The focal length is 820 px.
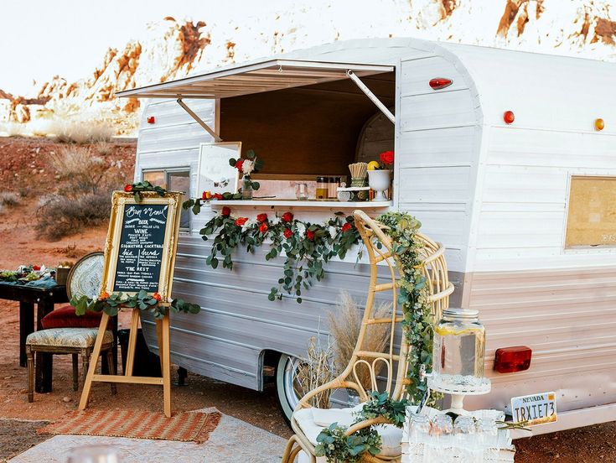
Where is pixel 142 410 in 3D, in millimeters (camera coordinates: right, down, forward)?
(-1302, 1411, 6504)

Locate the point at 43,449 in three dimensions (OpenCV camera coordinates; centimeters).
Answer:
(-174, 143, 543)

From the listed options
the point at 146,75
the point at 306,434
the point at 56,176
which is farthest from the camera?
the point at 146,75

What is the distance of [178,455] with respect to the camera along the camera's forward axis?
5.37m

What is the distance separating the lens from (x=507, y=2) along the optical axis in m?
25.8

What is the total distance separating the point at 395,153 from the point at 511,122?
79cm

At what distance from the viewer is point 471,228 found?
14.5 ft

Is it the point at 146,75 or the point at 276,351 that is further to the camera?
the point at 146,75

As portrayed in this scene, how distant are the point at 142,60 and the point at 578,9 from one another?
49.8 ft

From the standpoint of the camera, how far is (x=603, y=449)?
573 centimetres

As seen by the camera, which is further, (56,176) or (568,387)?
(56,176)

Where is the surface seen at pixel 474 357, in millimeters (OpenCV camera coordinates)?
(687, 519, 3395)

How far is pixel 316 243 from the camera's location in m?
5.47

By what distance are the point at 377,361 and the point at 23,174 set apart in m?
19.6

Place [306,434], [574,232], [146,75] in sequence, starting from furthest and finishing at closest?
[146,75]
[574,232]
[306,434]

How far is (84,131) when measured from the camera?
25047mm

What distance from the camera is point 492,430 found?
3.22 metres

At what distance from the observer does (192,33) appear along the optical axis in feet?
101

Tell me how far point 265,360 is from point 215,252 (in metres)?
0.91

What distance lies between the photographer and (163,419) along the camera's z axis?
6.20m

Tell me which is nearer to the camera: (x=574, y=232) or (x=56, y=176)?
(x=574, y=232)

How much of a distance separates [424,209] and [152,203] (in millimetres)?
2717

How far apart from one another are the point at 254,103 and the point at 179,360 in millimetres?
2430
